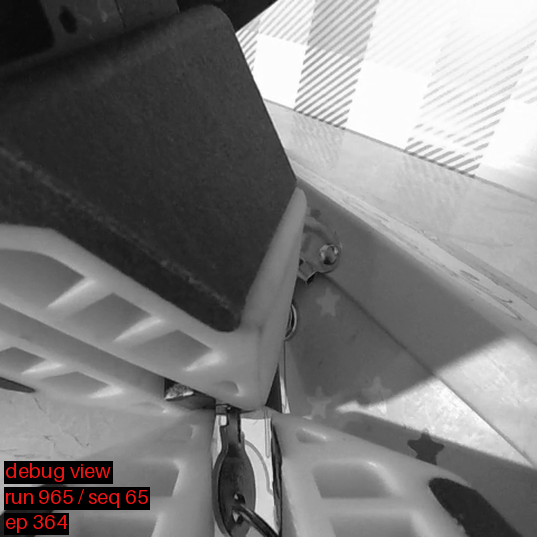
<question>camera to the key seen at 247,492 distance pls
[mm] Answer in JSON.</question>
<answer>{"estimate_mm": 84}</answer>
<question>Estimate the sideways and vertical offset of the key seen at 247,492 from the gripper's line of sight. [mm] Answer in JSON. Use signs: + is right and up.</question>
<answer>{"right_mm": 0, "up_mm": -3}</answer>
